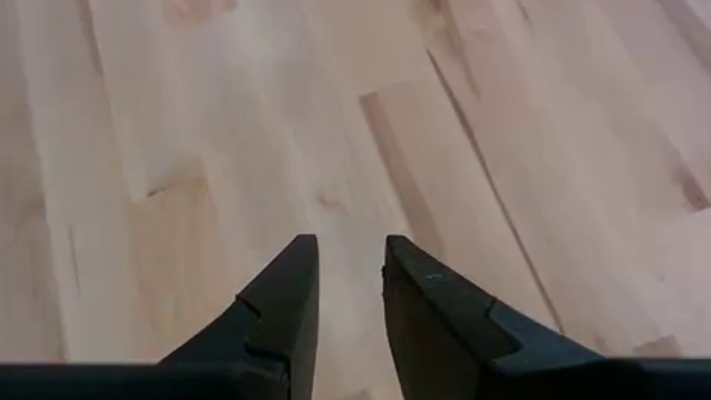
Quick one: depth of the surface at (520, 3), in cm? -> 26.9
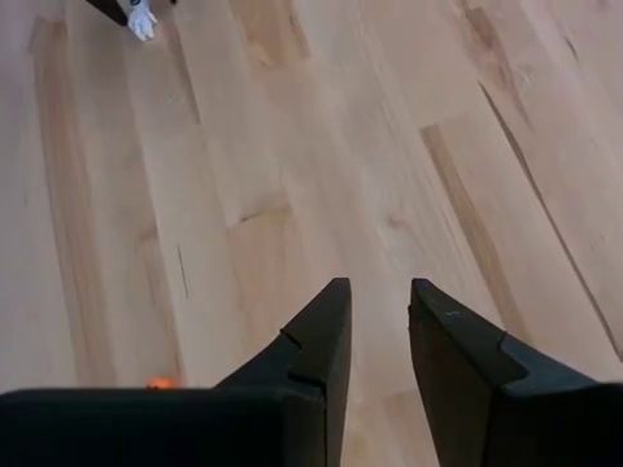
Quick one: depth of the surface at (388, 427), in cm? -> 21.3
